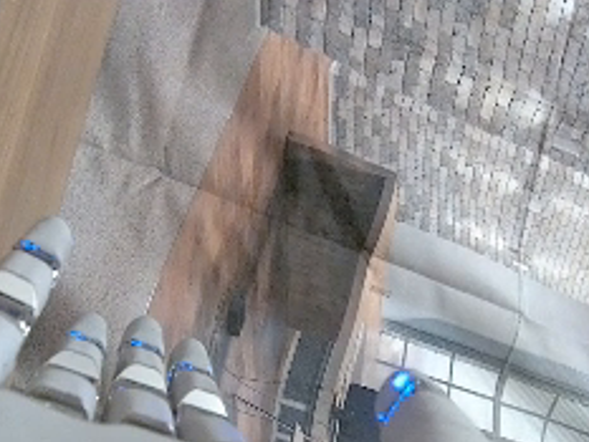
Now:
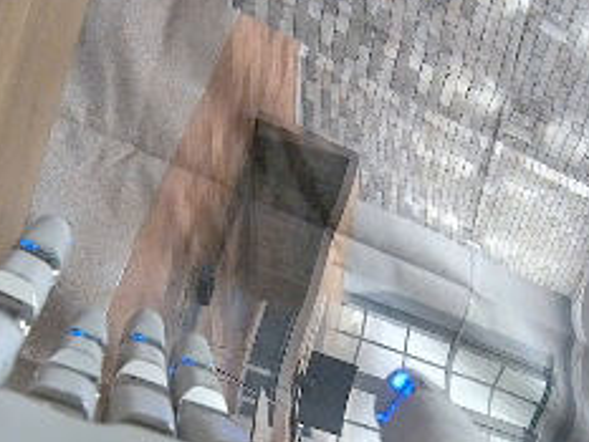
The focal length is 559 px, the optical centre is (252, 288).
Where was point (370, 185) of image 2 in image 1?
[408, 205]
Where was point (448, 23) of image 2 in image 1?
[487, 34]
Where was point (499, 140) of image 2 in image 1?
[545, 154]
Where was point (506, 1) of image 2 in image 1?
[549, 7]
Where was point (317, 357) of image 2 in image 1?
[355, 389]
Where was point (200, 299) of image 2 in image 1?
[231, 329]
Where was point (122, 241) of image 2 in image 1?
[149, 270]
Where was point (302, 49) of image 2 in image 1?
[333, 66]
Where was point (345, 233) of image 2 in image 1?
[382, 256]
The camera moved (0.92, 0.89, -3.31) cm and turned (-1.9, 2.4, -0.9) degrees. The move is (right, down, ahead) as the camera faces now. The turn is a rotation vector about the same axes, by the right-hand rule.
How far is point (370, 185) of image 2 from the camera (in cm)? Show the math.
In image 1: (408, 205)
Lens distortion: small, but non-square pixels can throw off triangulation
Estimated depth ≈ 62.1 cm
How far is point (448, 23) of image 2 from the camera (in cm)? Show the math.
In image 1: (487, 34)
Lens distortion: small, but non-square pixels can throw off triangulation
Estimated depth ≈ 66.0 cm
